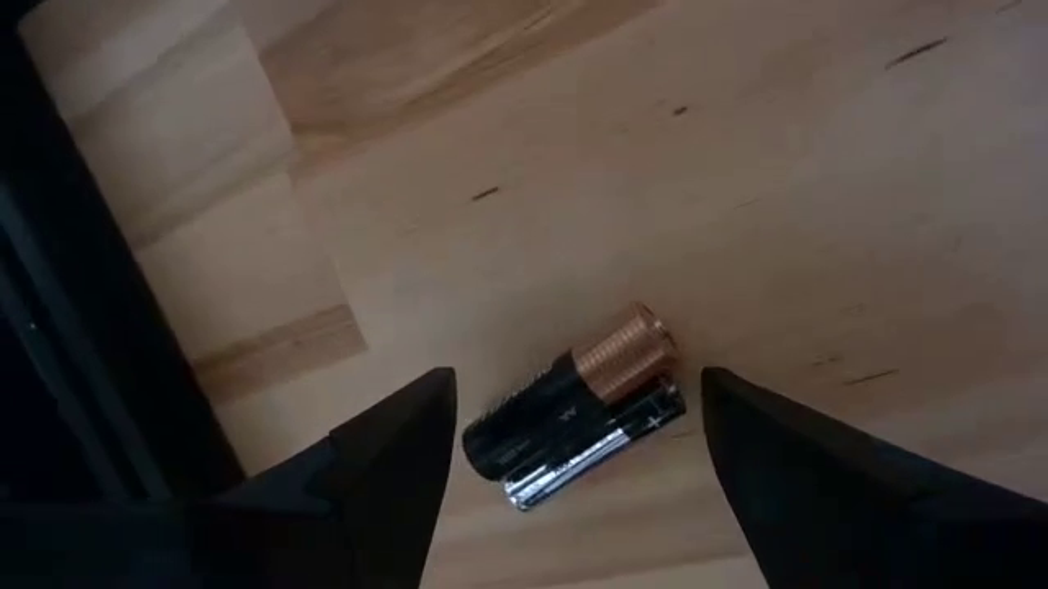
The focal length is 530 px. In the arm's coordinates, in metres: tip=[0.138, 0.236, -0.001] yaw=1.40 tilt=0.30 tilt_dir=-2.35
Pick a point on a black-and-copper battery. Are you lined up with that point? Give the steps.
Black-and-copper battery: at (577, 380)
Where the gripper would land: (576, 391)
Offset right in the picture ≈ 0.000 m
Offset up in the picture ≈ 0.004 m
Picture right, in the arm's axes = (cos(yaw), sin(yaw)) = (cos(1.40), sin(1.40)) = (0.170, 0.985)
Picture up, in the arm's axes = (-sin(yaw), cos(yaw)) = (-0.985, 0.170)
Move = offset right × picture right + offset up × picture up = 0.000 × (0.170, 0.985) + 0.004 × (-0.985, 0.170) = (-0.004, 0.001) m
Target = tip + move = (0.138, 0.236) + (-0.004, 0.001) = (0.134, 0.237) m
Distance to move = √((-0.004)² + 0.001²) = 0.004 m
Lined up (within 0.02 m)? 0.004 < 0.02, so yes
